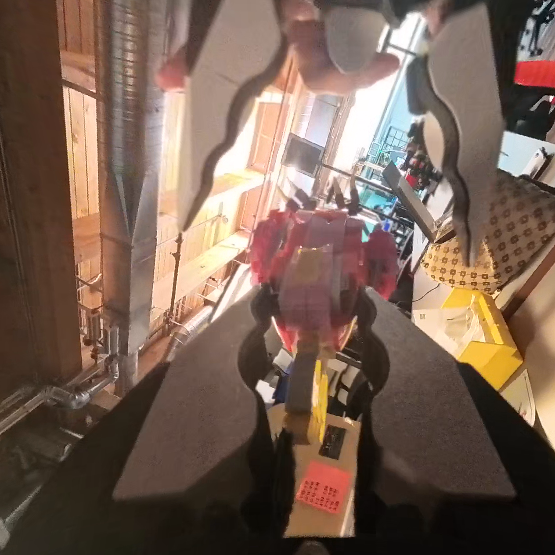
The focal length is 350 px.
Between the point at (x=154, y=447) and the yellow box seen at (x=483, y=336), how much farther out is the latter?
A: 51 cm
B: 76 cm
A

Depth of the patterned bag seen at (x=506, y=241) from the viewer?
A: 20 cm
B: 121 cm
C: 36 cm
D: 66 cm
D

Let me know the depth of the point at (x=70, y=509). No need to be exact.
6 cm

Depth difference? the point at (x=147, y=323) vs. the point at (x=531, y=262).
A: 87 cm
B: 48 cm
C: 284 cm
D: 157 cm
C

